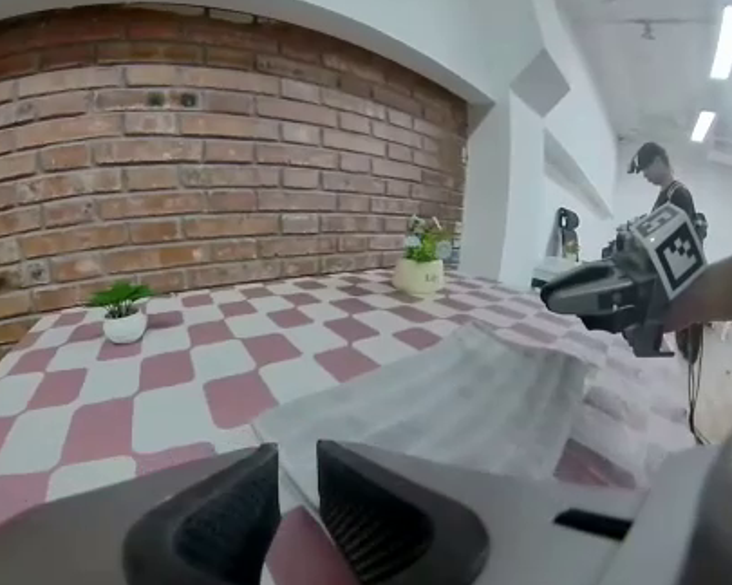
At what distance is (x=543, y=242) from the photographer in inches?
78.79

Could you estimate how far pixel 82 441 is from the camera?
130 mm

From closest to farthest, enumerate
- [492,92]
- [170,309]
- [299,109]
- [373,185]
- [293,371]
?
[293,371] < [170,309] < [299,109] < [373,185] < [492,92]

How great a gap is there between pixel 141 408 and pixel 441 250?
0.562 m

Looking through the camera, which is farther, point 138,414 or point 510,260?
point 510,260

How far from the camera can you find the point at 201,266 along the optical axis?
0.558m

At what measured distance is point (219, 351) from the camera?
0.317 m

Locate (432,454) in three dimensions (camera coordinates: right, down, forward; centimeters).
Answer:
(5.9, 12.8, 20.4)

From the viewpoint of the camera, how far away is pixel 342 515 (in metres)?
0.085

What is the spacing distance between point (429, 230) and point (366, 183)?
0.282 metres

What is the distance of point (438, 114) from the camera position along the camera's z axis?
971 mm

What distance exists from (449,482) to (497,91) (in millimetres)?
1342

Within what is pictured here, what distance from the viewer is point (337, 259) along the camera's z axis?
81.4cm

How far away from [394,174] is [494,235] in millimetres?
507

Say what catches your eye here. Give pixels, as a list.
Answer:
- towel (470,398)

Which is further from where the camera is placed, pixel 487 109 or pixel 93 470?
pixel 487 109

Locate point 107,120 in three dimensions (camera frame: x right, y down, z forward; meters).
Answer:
(-0.500, -0.376, 0.346)

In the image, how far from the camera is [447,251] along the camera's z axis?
57.2 centimetres
